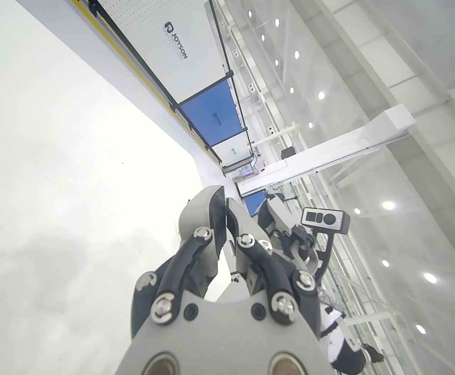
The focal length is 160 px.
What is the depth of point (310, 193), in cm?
449.6
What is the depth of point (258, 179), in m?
3.61
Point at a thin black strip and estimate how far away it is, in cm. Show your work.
Location: (229, 73)
Edges: (172, 109), (233, 72)
Size in the image = √((233 − 172)² + (109 − 72)²) = 71 px
True size ≈ 79.8 cm
Distance from the camera = focal length × true size / size in the image = 160 × 79.8 / 71 = 179.8 cm
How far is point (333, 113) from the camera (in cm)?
353.7
